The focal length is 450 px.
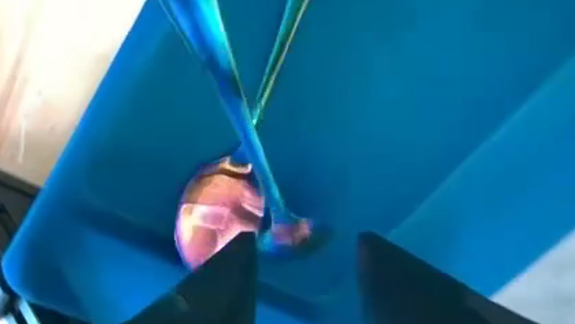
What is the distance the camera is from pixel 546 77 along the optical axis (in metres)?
0.223

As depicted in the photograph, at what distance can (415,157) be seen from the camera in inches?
9.36

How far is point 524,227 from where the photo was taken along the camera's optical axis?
0.639 feet

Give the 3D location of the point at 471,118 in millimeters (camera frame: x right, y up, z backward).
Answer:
(93, 22, -231)

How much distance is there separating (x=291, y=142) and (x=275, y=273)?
0.088 metres

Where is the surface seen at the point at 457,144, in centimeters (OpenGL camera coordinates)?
(8.9, 0.9, -23.7)

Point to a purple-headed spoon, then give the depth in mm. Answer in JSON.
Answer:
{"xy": [216, 212], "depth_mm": 206}

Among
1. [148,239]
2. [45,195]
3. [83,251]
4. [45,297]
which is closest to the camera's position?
[45,195]

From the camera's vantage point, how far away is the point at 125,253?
21.1 centimetres

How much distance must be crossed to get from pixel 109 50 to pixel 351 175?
0.133 meters

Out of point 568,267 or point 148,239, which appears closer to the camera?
point 148,239

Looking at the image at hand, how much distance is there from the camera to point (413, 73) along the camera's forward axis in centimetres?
21.4

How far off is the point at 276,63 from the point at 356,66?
0.122 feet

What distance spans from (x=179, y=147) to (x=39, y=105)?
0.216 ft

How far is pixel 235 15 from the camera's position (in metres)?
0.188

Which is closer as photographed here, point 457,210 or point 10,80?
point 10,80

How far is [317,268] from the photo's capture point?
264mm

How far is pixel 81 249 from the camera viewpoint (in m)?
0.195
